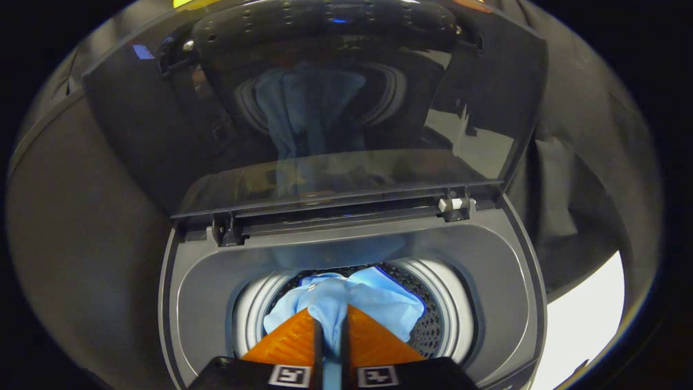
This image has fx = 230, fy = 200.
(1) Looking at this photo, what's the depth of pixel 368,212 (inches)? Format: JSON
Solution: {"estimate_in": 7.9}
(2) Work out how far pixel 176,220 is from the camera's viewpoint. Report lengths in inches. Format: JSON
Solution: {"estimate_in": 7.2}
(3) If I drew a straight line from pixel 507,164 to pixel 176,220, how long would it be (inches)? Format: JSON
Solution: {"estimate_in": 13.7}
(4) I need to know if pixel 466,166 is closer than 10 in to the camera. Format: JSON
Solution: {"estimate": true}
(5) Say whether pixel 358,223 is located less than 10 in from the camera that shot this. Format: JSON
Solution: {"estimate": true}
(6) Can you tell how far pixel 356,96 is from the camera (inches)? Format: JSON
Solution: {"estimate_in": 5.1}
